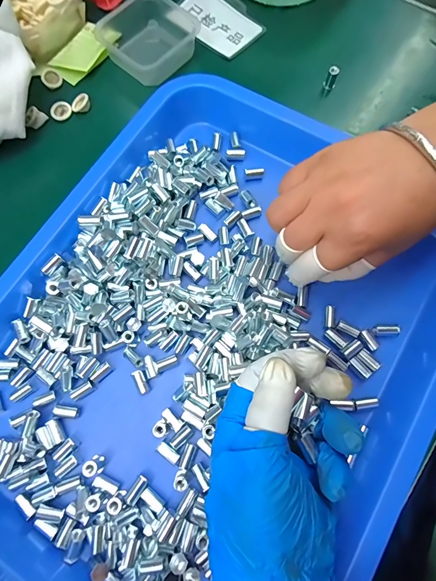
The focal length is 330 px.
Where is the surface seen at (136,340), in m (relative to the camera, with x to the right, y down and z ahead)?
(-0.064, 0.040, 0.258)

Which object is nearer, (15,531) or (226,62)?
(15,531)

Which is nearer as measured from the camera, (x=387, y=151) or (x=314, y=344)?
(x=387, y=151)

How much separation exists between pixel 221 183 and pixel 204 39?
176 millimetres

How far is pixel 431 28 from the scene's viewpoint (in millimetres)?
351

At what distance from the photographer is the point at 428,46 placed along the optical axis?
0.34 metres

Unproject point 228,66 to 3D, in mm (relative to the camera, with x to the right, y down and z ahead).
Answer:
(11, -228, 340)

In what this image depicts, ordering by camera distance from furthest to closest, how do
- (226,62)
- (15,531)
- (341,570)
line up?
(226,62) > (15,531) > (341,570)

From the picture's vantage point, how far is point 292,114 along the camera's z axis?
275 mm

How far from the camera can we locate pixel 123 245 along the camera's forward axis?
0.25 metres

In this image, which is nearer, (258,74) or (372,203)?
(372,203)

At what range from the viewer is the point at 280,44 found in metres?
0.35

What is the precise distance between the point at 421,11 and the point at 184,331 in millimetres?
417

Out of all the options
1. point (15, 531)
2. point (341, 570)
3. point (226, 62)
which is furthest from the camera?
point (226, 62)

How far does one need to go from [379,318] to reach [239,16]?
0.34 meters

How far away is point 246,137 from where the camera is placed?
0.30 meters

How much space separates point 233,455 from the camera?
14.9 cm

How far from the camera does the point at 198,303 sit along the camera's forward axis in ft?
0.82

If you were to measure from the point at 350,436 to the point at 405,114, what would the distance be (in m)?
0.30

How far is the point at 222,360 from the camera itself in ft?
0.77

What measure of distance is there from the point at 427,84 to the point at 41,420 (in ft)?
1.48

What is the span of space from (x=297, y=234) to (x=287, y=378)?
92 mm

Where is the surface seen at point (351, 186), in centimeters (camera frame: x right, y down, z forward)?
(7.5, -5.8, 18.9)
